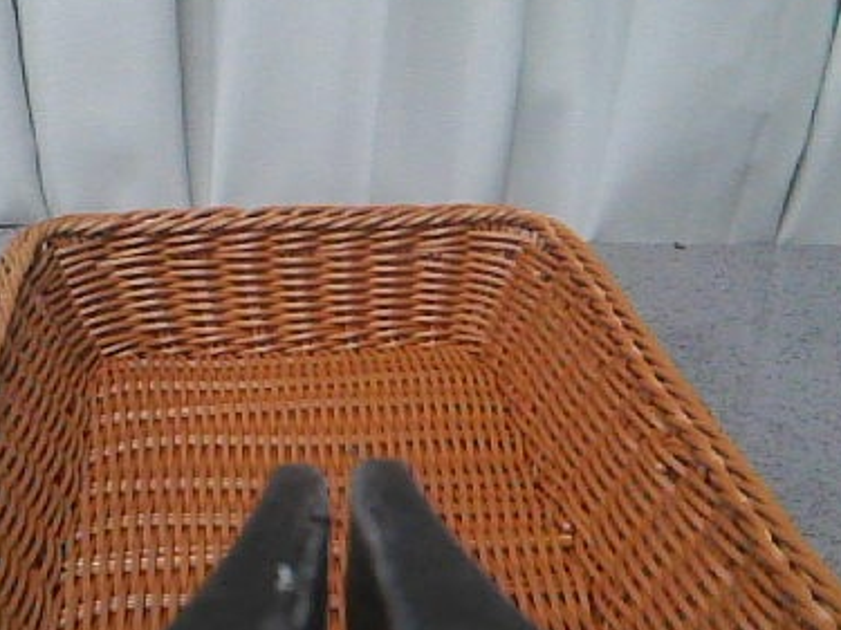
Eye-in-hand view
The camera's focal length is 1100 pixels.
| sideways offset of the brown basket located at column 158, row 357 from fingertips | Left 7.3 centimetres |
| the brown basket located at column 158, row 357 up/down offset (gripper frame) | Down 13.1 centimetres |
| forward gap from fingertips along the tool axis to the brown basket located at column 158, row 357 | 34.9 centimetres |
